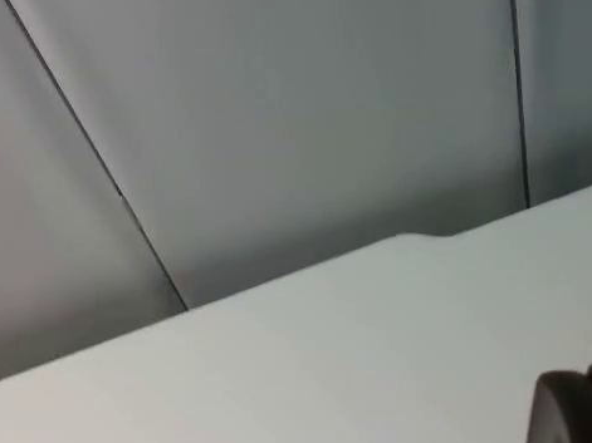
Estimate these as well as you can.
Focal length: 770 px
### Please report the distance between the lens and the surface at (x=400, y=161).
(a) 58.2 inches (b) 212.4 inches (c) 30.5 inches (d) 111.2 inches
c

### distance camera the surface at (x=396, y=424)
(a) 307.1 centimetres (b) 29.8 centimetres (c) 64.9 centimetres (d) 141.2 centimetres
c

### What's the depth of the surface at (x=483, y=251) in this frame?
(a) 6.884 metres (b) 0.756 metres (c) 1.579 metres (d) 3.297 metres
b

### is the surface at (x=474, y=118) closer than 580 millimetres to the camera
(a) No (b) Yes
a

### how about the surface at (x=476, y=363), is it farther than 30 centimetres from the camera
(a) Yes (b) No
a

